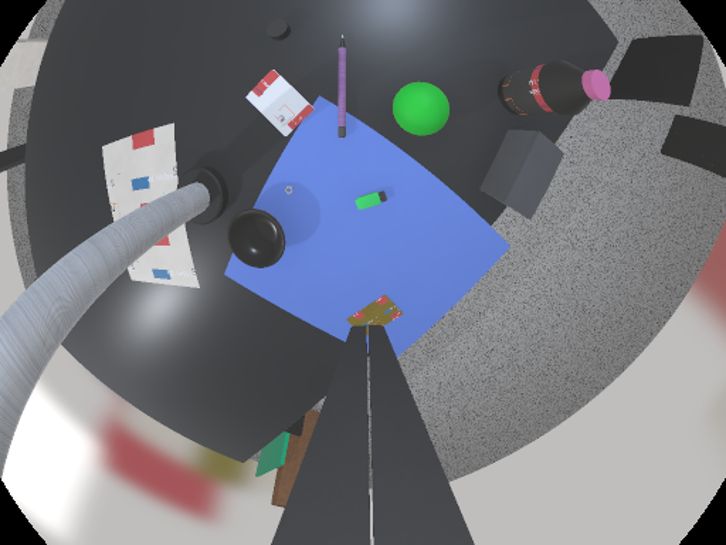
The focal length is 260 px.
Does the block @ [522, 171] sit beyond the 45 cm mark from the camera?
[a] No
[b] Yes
a
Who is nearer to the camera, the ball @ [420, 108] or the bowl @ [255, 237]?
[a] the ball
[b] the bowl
a
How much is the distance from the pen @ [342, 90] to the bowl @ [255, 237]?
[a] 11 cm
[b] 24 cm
b
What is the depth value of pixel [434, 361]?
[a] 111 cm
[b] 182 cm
b
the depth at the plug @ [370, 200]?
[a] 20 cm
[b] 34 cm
b
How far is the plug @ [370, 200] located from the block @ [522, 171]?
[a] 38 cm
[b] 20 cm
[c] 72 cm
b
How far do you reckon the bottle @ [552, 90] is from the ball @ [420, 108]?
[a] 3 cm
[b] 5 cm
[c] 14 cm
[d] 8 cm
c
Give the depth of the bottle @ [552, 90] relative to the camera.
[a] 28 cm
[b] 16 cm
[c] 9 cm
b
